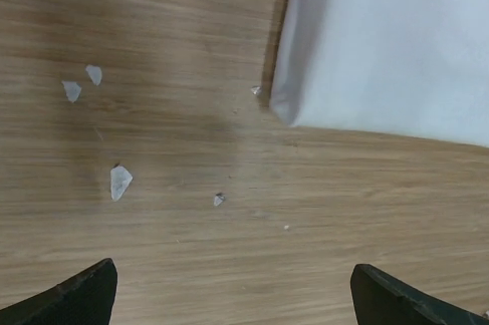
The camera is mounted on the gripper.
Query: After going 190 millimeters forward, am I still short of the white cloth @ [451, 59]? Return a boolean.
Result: False
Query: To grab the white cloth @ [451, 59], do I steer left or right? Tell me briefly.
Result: Measured against the claw, the white cloth @ [451, 59] lies right.
